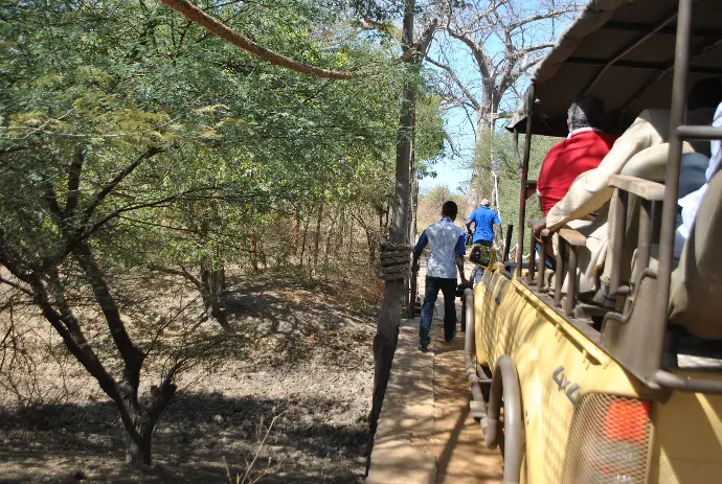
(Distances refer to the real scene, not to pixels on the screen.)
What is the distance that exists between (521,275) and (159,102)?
367cm

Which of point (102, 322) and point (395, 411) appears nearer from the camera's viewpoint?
point (395, 411)

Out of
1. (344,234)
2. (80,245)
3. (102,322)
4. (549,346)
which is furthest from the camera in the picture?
(344,234)

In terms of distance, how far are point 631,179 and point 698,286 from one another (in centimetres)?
50

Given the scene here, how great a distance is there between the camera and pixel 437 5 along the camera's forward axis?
835cm

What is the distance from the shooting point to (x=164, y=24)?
7102mm

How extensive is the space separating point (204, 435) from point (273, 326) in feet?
11.8

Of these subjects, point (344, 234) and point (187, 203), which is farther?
point (344, 234)

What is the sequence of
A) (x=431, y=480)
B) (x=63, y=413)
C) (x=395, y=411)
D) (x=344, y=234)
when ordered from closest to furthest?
(x=431, y=480) → (x=395, y=411) → (x=63, y=413) → (x=344, y=234)

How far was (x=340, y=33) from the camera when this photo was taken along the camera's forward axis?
8141mm

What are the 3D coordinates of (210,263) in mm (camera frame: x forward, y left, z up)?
(9938, 2204, -322)

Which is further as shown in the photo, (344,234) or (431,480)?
(344,234)

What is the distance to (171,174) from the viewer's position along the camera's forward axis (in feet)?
23.3

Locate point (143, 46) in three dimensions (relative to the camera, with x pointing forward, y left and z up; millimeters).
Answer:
(6766, 2169, 1955)

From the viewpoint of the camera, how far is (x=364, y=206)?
51.5 ft

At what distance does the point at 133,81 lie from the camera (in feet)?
20.5

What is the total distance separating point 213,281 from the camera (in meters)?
11.4

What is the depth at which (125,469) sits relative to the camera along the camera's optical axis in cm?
780

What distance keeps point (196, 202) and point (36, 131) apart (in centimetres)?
346

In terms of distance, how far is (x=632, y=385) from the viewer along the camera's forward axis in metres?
2.00

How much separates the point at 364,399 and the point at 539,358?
823 centimetres

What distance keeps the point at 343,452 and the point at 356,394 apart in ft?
5.96

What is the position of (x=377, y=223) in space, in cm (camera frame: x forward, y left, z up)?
(1652, -40, 46)
